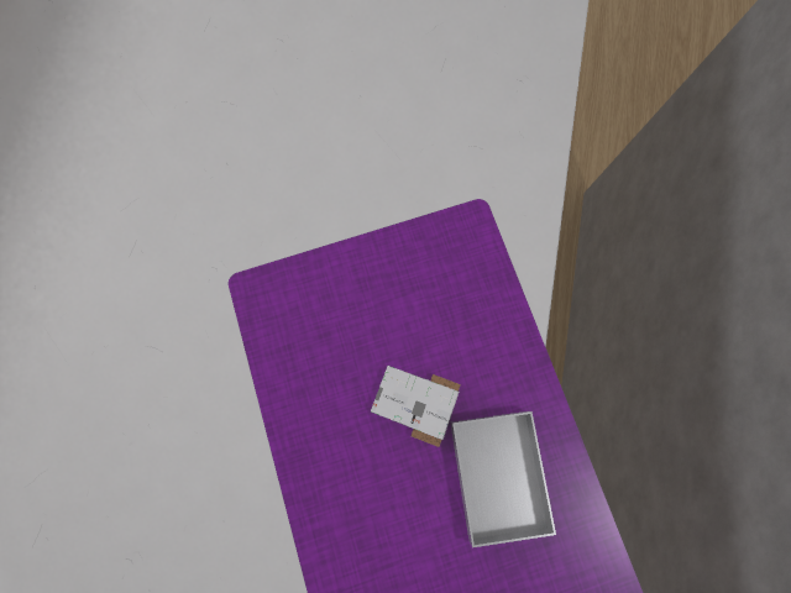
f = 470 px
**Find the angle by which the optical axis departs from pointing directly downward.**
13°

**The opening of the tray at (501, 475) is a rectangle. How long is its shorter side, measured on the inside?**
100 millimeters

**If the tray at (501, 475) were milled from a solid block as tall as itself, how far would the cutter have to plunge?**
25 millimeters

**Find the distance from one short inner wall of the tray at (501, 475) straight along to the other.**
144 millimeters

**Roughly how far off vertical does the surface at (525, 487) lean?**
90°

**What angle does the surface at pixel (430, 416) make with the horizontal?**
11°

